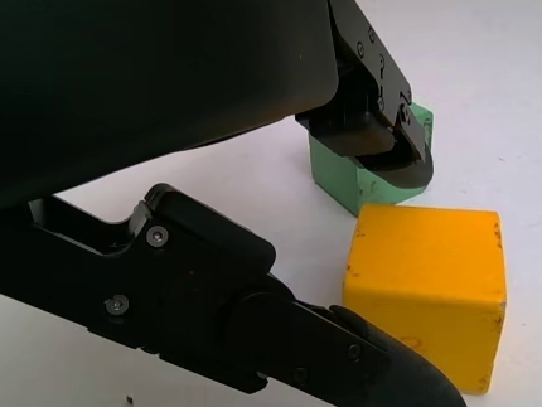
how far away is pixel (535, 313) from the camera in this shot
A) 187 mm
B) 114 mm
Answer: A
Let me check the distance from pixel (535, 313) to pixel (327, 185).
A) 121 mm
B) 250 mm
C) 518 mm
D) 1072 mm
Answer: A
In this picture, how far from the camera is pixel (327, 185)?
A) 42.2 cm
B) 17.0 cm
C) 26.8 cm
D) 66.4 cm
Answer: C
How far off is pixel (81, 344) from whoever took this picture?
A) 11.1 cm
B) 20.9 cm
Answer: B
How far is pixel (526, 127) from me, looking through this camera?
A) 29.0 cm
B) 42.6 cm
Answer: A
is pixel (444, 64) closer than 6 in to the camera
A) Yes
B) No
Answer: B
